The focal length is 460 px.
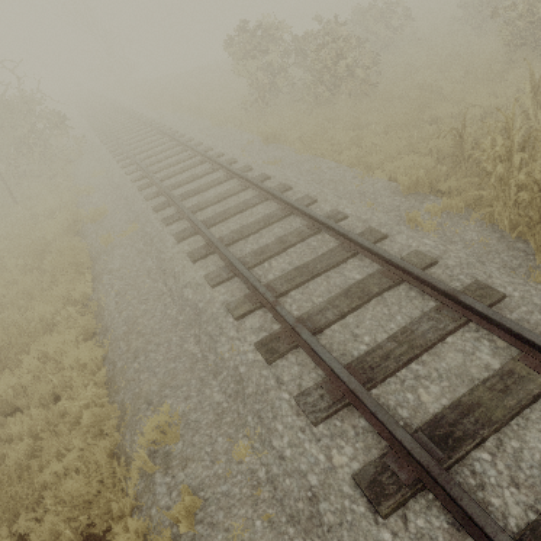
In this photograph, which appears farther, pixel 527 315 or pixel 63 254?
pixel 63 254

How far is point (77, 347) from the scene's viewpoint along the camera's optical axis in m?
7.71

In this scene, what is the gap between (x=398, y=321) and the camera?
17.1ft

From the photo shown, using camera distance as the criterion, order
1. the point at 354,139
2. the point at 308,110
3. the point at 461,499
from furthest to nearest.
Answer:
the point at 308,110
the point at 354,139
the point at 461,499

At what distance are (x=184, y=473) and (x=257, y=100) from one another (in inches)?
605

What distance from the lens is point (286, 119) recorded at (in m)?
14.7

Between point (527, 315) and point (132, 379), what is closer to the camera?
point (527, 315)

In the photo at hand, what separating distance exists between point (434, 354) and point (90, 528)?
3846 millimetres

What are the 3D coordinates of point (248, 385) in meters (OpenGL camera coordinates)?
(-0.22, -1.21, -5.20)

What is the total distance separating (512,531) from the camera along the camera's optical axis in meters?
3.24

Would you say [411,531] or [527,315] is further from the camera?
[527,315]

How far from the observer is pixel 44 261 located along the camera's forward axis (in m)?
10.6

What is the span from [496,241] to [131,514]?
5.30 meters

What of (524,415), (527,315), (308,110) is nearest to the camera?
(524,415)

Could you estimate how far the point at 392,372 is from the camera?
15.1 ft

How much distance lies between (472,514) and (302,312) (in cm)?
306

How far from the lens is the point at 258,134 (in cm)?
1424

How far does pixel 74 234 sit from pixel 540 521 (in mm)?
11757

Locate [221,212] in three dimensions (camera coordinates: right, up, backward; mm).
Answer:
(-963, 1189, -9213)

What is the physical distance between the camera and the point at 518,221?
5.97 metres

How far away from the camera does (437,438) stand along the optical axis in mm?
3879

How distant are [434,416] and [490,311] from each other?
1.26 m

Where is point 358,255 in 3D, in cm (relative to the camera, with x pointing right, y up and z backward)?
(127, 23, -653)
